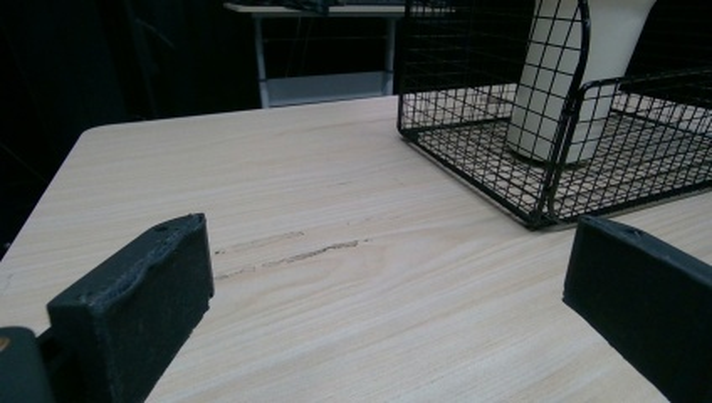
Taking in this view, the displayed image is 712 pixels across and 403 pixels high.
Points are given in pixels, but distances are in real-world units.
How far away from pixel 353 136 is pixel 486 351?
11.89 inches

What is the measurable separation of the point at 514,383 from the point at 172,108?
1.795 m

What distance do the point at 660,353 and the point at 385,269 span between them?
16.3cm

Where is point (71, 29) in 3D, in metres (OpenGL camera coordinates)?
(-0.951, 0.576, -1.207)

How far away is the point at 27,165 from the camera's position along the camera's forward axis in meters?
1.320

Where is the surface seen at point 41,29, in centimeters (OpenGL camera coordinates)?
(-102.1, 55.9, -117.4)

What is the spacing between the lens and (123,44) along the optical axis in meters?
1.349

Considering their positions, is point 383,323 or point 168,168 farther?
point 168,168

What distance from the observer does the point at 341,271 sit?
0.718 ft

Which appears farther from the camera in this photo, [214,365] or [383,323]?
[383,323]

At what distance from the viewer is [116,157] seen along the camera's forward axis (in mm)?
386

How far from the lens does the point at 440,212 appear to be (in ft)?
0.909

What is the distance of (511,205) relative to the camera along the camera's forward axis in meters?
0.270

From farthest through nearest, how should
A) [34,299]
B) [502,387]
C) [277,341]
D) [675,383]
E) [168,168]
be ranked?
1. [168,168]
2. [34,299]
3. [277,341]
4. [502,387]
5. [675,383]

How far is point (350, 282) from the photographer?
0.210 meters

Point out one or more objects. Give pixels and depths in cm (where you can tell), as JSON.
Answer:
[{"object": "faint dark scratch", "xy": [316, 252], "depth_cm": 23.6}, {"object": "basket", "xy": [544, 168]}]

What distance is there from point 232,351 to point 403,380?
80 mm

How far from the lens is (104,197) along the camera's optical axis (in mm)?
307
